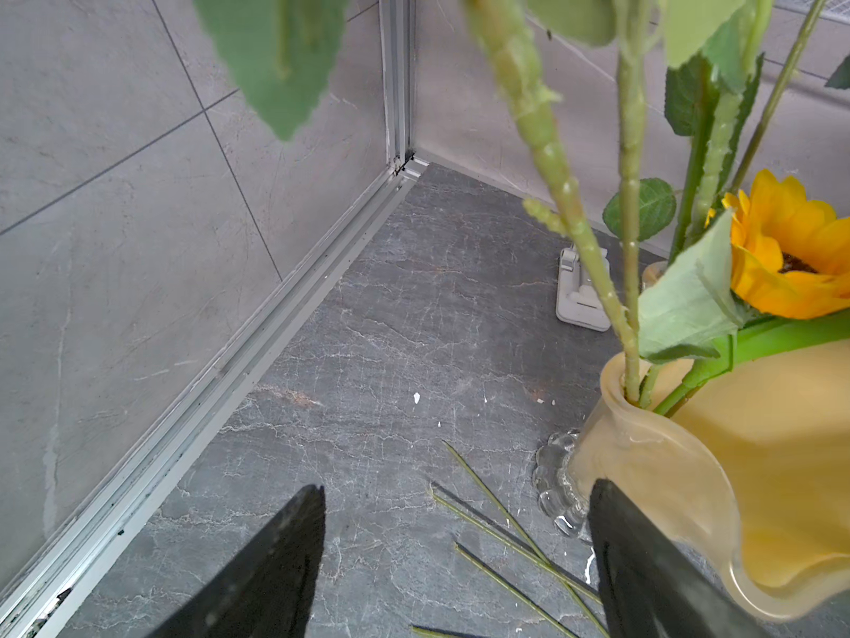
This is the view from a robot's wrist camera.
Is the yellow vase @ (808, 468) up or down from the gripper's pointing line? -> Go down.
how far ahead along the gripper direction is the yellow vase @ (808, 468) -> About 2.4 inches, forward only.
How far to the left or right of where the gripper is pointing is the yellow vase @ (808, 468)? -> Around 6.8 inches right.
